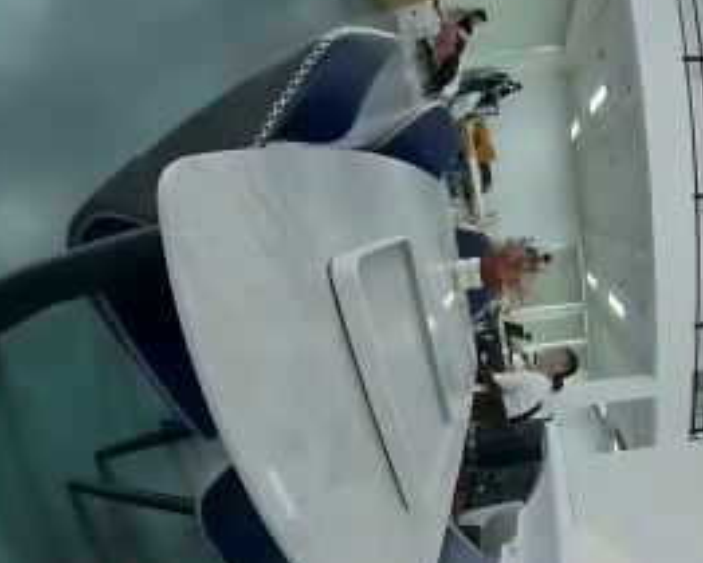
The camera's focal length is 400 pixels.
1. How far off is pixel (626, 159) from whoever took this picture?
About 3.84 metres
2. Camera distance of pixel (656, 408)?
About 3.45 metres
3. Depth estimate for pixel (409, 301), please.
About 0.70 metres
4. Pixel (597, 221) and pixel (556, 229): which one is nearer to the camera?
Pixel (597, 221)
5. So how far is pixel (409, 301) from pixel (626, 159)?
About 4.45 metres
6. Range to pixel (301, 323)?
About 0.42 metres
